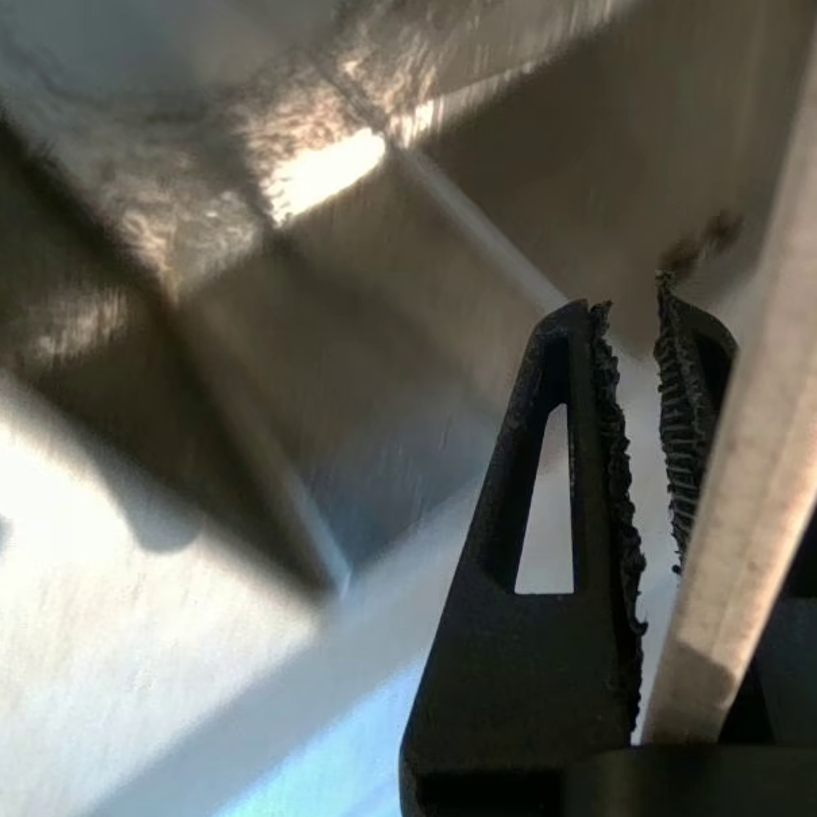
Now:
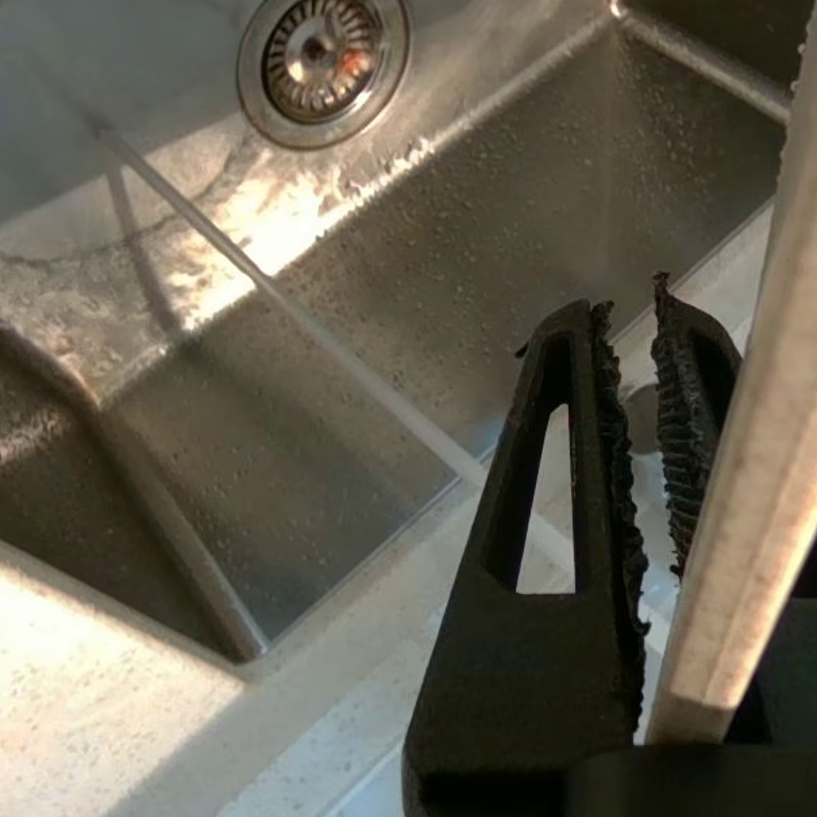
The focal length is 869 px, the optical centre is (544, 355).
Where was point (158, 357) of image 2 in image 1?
[244, 247]
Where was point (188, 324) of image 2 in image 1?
[278, 215]
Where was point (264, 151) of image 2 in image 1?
[377, 11]
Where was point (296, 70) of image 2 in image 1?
out of view
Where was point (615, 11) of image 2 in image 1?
out of view
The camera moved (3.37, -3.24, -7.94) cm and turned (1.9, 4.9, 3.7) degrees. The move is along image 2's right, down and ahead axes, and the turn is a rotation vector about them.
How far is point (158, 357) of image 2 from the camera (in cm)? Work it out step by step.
Match in image 1: (244, 247)
Lens distortion: small
Without the rotation = (244, 247) rotated by (-1.9, -4.9, -3.7) degrees = (154, 296)
Disparity in y = 296 - 357 = -61 px
Pixels from centre = 296 - 355 = -59 px
Depth = (focal length * move down - pixels from centre * move ahead) / disparity = (869 * (-3.24) - (-59) * (-7.94)) / (-61) = (-2815.56 - 468.46) / (-61) = -3284.02 / (-61) = 53.8 cm
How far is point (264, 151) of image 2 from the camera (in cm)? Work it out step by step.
Match in image 1: (377, 11)
Lens distortion: small
Without the rotation = (377, 11) rotated by (-1.9, -4.9, -3.7) degrees = (280, 51)
Disparity in y = 51 - 151 = -100 px
Pixels from centre = 51 - 355 = -304 px
Depth = (focal length * move down - pixels from centre * move ahead) / disparity = (869 * (-3.24) - (-304) * (-7.94)) / (-100) = (-2815.56 - 2413.76) / (-100) = -5229.32 / (-100) = 52.3 cm
